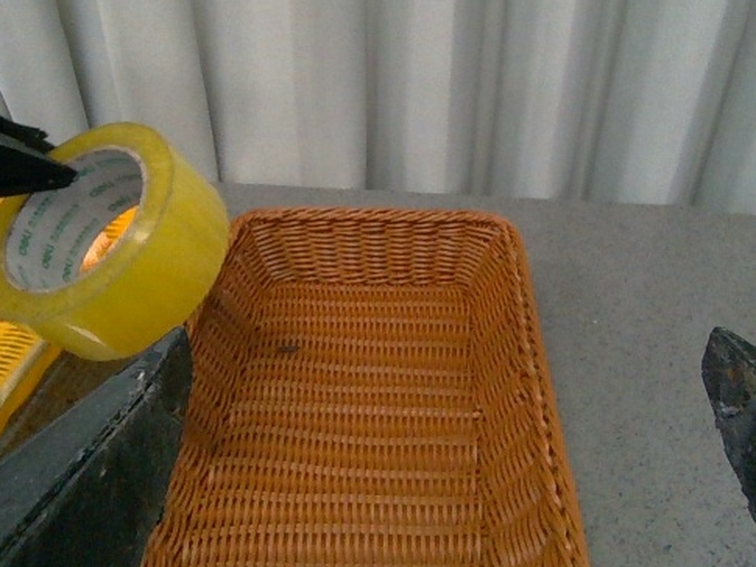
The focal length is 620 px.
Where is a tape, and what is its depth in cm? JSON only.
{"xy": [105, 312], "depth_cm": 26.0}
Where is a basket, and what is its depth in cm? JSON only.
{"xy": [374, 426], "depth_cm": 40.5}
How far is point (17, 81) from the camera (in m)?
0.647
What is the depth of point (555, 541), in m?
0.293
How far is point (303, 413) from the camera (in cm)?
41.3
